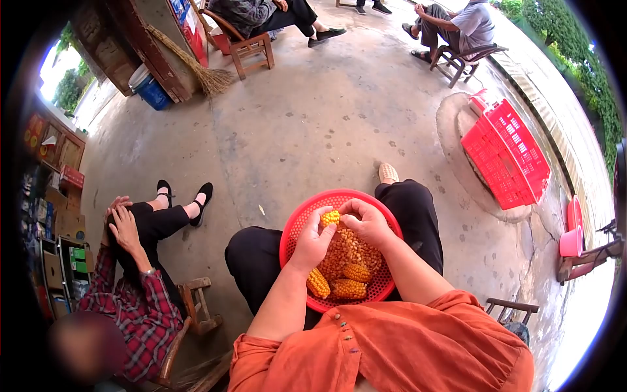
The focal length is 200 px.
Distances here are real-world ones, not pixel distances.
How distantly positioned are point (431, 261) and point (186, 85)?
69.19 inches

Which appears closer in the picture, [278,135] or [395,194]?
[395,194]

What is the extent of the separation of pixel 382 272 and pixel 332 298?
0.150 metres

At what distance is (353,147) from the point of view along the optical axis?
1.057m

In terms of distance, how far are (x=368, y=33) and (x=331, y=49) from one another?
0.615 metres

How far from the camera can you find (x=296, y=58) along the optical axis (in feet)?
4.386

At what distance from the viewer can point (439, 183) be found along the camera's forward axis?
1.010 m

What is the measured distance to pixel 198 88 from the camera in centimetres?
118.1

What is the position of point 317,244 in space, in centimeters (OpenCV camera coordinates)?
(-1.5, 10.9, 39.8)

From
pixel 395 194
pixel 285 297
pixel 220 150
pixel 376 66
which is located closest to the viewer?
pixel 285 297

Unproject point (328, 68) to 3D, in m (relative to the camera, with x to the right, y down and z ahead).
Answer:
(0.027, -0.919, 1.318)

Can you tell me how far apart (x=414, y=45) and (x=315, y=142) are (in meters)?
1.657

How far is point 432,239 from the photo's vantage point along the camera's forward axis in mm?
425

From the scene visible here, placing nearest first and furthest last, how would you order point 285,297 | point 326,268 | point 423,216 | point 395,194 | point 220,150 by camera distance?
1. point 285,297
2. point 423,216
3. point 326,268
4. point 395,194
5. point 220,150

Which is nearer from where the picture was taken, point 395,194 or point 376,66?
point 395,194

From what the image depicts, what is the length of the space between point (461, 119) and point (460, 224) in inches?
30.30

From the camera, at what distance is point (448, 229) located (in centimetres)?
93.7

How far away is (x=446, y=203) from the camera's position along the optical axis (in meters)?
0.977

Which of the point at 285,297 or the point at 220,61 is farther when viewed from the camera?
the point at 220,61

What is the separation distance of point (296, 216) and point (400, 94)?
120.7cm

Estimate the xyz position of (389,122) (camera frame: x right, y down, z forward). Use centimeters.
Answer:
(39.5, -41.5, 113.0)

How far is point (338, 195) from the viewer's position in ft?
1.616

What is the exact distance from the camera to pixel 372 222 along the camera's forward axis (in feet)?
1.334
